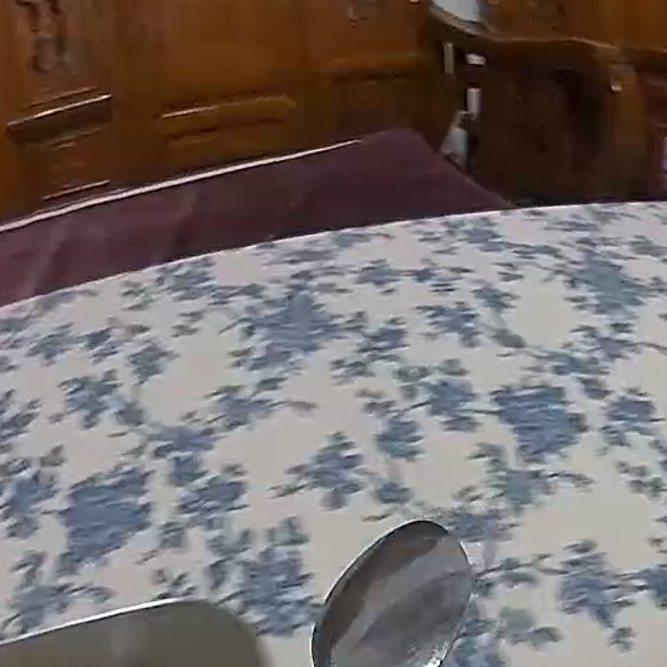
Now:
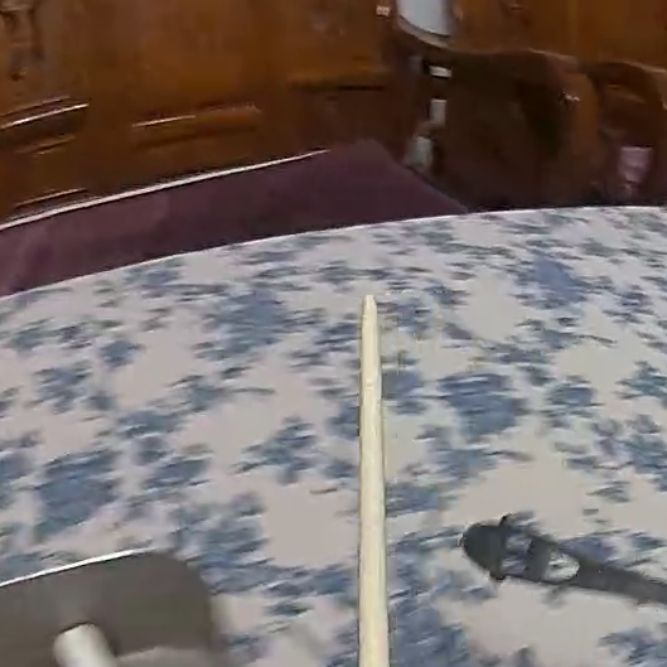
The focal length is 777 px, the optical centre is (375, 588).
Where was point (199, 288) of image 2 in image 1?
[233, 289]
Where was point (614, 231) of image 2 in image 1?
[664, 228]
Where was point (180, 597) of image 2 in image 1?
[229, 644]
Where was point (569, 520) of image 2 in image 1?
[635, 550]
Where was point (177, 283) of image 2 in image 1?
[209, 284]
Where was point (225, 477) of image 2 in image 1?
[266, 501]
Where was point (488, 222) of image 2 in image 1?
[533, 218]
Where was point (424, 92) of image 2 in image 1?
[459, 81]
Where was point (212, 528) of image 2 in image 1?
[254, 560]
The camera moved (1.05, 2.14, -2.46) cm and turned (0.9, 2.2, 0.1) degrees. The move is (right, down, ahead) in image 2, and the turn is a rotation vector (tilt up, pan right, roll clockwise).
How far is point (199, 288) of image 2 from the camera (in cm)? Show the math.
In image 1: (233, 289)
Lens distortion: too large to triangulate
Depth: about 53.9 cm
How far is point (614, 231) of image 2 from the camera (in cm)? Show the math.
In image 1: (664, 228)
Lens distortion: too large to triangulate
Depth: about 63.8 cm
